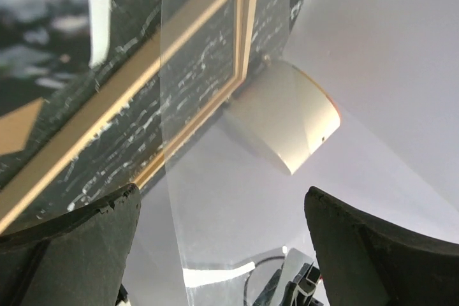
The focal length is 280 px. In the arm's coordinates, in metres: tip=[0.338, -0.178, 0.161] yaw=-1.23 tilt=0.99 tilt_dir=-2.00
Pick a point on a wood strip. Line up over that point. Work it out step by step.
Wood strip: at (64, 146)
Going straight down, the gripper lands at: (38, 20)
Error right in the picture ≈ -0.075 m (measured parallel to the ground, though from here the point appears right of the landing spot)
Error up in the picture ≈ -0.105 m
Picture right, in the arm's axes = (cos(yaw), sin(yaw)) = (cos(-1.23), sin(-1.23)) = (0.334, -0.942)
Picture up, in the arm's axes = (-sin(yaw), cos(yaw)) = (0.942, 0.334)
Move = error right * picture right + error up * picture up = -0.075 * (0.334, -0.942) + (-0.105) * (0.942, 0.334) = (-0.124, 0.036) m
Target = tip + move = (0.338, -0.178) + (-0.124, 0.036) = (0.214, -0.142) m
Distance to move = sqrt((-0.124)^2 + 0.036^2) = 0.129 m
Lined up before the move (within 0.02 m)? 0.129 >= 0.02, so no
